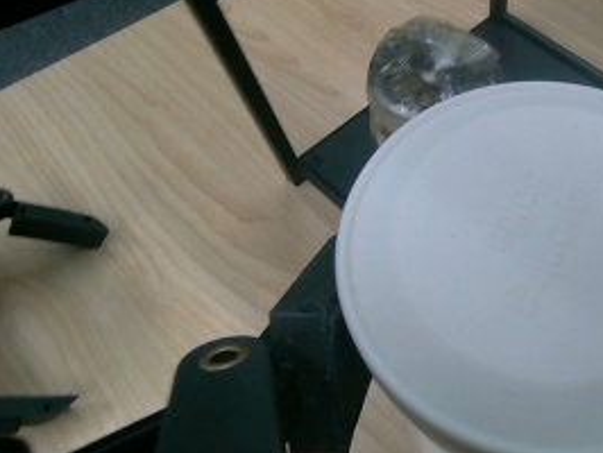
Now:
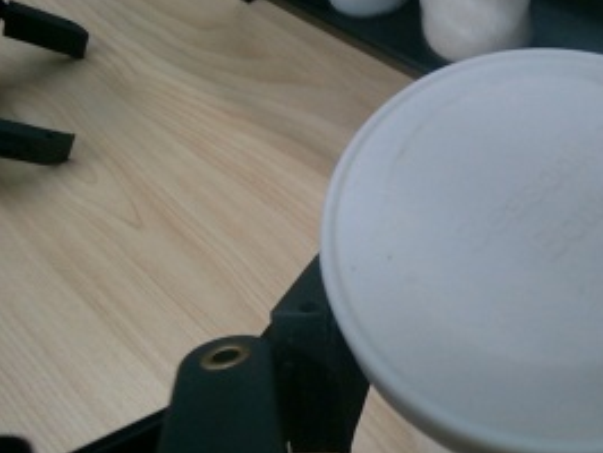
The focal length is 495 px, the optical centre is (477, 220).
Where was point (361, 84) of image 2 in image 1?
hidden
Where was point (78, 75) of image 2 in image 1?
[93, 273]
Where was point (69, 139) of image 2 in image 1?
[75, 397]
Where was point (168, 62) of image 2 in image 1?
[200, 265]
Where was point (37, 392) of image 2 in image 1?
out of view
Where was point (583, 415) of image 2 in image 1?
moved
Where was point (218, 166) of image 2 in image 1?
hidden
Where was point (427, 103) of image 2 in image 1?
moved
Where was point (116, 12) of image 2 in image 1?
[144, 180]
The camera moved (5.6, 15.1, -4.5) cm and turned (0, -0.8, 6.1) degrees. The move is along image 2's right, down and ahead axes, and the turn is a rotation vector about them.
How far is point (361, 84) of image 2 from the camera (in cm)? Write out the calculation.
In image 1: hidden, so can't triangulate
Depth ≈ 31.6 cm
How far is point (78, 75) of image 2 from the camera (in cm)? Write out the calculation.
In image 1: (93, 273)
Lens distortion: small
With the camera's turn undone = (93, 273) rotated by (0, 0.8, -6.1) degrees = (112, 312)
Parallax in y = 312 − 75 = 237 px
Pixels from centre = 312 − 220 = 92 px
Depth = (focal length × move down − pixels from centre × move ahead) ÷ parallax = (495 × 15.1 − 92 × (-4.5)) ÷ 237 = (7474.5 − (-414)) ÷ 237 = 7888.5 ÷ 237 = 33.3 cm
